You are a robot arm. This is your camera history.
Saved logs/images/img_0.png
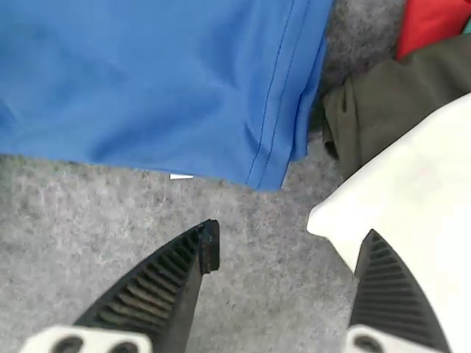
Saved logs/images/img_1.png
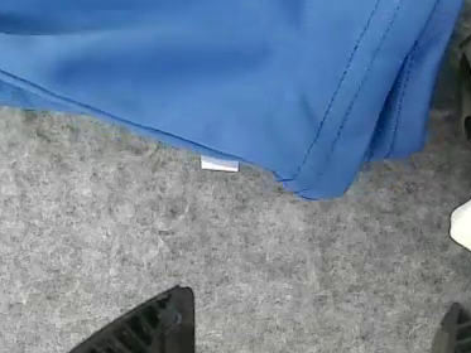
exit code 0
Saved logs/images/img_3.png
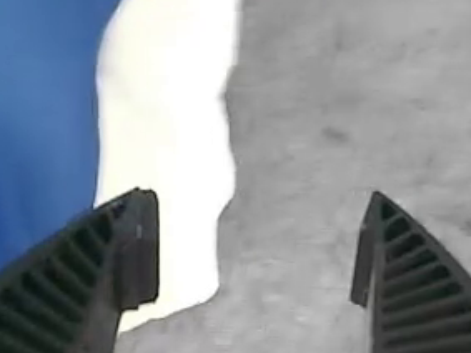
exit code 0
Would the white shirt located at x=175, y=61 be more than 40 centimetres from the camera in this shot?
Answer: No.
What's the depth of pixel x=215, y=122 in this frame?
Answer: 25.6 centimetres.
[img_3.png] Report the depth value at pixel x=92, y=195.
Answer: 22.9 centimetres.
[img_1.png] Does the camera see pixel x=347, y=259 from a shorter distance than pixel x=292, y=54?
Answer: No.
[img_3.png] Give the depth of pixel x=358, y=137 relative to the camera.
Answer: 26.6 centimetres.
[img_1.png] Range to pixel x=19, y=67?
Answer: 19.2 centimetres.
